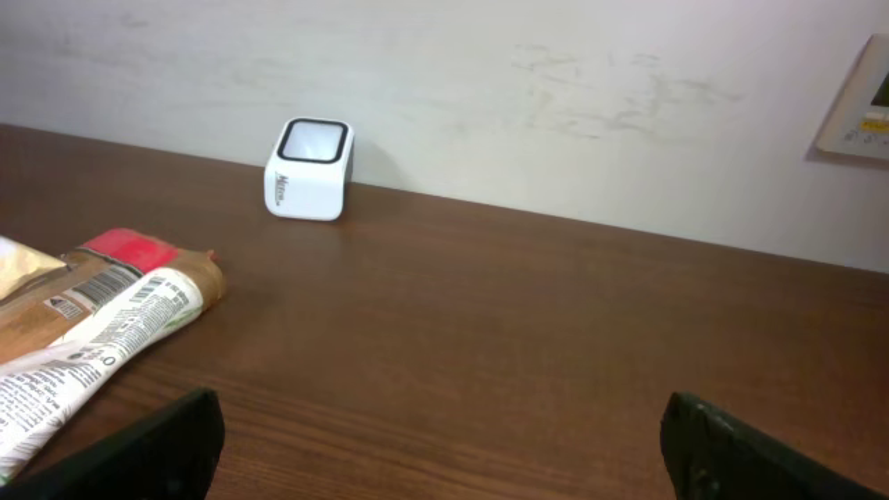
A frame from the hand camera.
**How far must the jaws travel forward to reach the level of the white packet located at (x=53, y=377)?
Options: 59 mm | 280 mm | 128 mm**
128 mm

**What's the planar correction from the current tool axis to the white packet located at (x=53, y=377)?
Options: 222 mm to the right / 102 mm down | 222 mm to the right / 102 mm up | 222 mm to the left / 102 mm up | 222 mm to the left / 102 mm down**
222 mm to the left / 102 mm down

